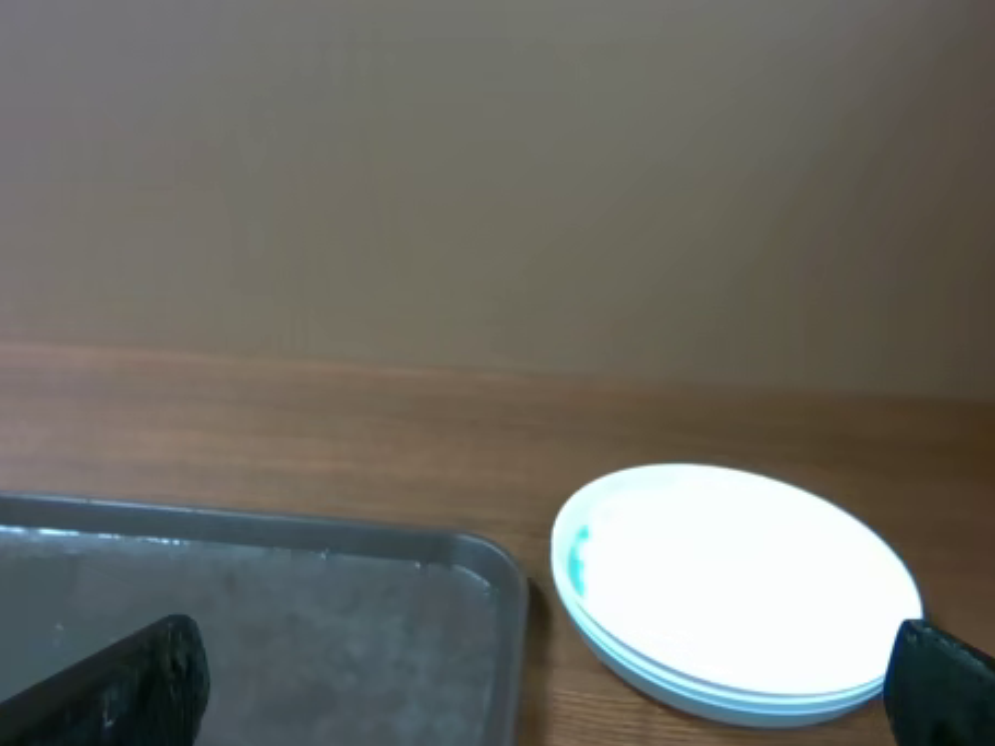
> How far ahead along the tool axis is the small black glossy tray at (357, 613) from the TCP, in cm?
20.2
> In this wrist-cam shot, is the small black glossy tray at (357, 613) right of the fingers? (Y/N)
N
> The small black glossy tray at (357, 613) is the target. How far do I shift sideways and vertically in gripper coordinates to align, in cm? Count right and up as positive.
-9.6, -17.6
